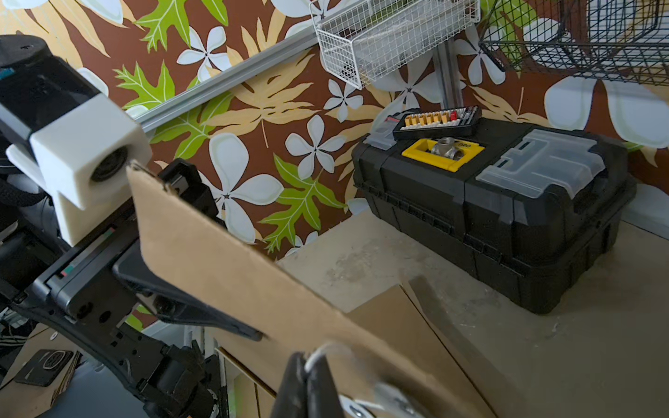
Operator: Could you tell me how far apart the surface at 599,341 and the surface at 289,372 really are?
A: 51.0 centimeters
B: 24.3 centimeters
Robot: A: 51.0 centimeters
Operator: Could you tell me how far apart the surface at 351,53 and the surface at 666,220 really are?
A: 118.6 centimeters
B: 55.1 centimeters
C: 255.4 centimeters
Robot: B: 55.1 centimeters
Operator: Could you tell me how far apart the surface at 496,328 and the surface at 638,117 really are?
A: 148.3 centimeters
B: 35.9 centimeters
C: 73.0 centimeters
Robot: B: 35.9 centimeters
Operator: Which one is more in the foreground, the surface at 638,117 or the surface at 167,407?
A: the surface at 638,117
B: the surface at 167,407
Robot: B: the surface at 167,407
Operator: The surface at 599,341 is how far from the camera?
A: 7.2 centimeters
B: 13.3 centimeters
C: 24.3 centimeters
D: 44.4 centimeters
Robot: D: 44.4 centimeters
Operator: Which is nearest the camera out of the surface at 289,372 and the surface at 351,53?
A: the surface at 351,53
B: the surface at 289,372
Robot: B: the surface at 289,372
